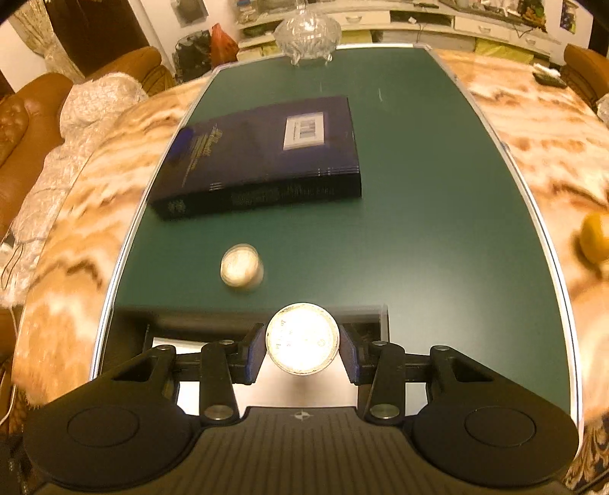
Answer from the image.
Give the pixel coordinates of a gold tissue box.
There isn't a gold tissue box in this view.
what is distance of the surface at x=351, y=95 to the camera
Roughly is fine. Reply in plain English.
It's roughly 437 mm from the lens.
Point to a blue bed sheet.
I can't spot any blue bed sheet.
